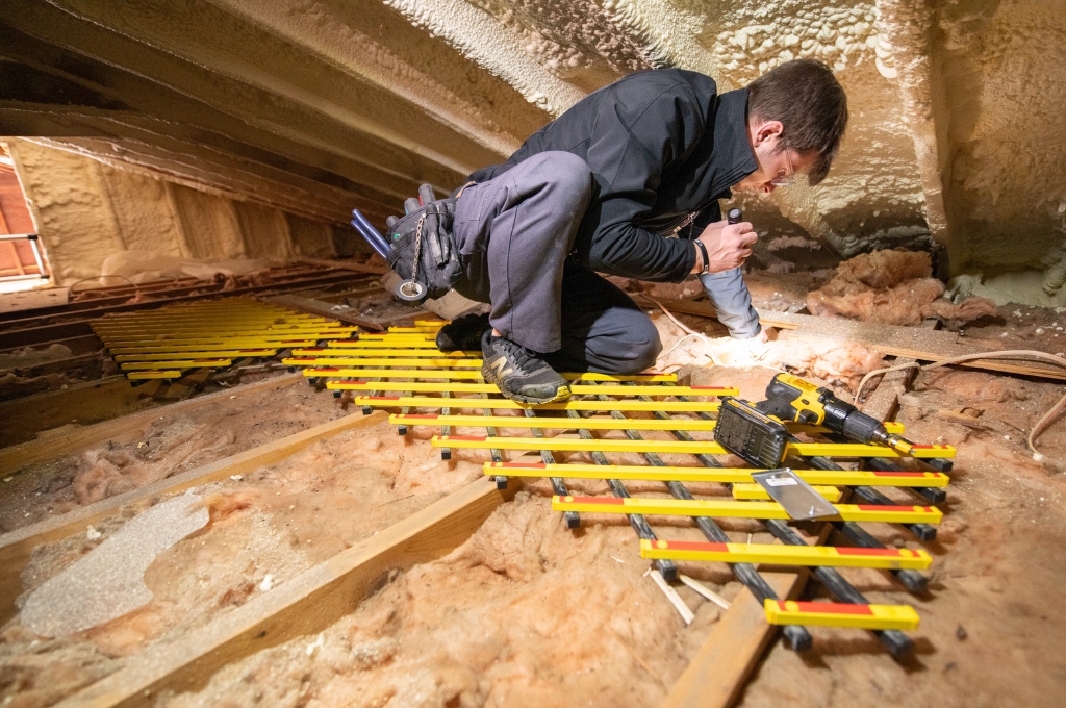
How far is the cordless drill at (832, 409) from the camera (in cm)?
106.3
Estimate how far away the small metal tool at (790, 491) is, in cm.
88.1
